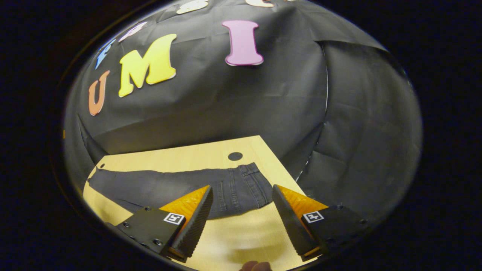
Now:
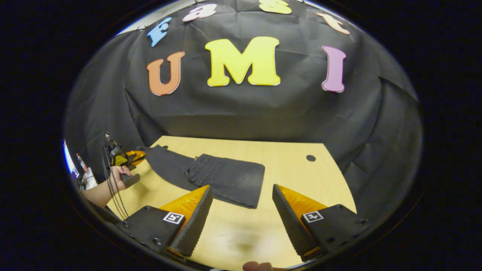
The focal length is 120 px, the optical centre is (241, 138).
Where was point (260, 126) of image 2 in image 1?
[168, 128]
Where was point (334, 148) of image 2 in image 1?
[278, 138]
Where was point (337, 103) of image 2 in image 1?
[260, 80]
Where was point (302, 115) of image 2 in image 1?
[211, 104]
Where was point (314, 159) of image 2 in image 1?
[240, 156]
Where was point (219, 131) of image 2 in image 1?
[138, 143]
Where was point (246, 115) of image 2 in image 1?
[151, 119]
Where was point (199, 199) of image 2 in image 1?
on the gripper
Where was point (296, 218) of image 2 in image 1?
on the gripper
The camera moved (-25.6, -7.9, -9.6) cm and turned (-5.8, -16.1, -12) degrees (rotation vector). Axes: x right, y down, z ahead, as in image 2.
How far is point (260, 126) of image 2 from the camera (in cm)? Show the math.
Same point in image 1: (168, 128)
Lens distortion: too large to triangulate
Depth by eye ≈ 61.4 cm
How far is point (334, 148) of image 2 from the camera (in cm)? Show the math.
Same point in image 1: (278, 138)
Lens distortion: too large to triangulate
Depth by eye ≈ 59.3 cm
